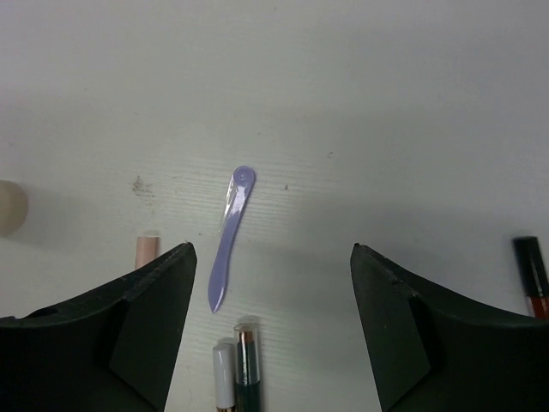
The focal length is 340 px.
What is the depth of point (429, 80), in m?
0.23
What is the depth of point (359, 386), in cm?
23.0
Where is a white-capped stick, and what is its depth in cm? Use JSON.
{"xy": [223, 375], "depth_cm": 23.0}
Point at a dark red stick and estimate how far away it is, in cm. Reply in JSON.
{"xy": [533, 276], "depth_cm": 21.8}
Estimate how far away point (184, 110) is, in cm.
24.8
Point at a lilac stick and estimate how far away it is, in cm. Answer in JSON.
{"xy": [228, 238], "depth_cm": 24.1}
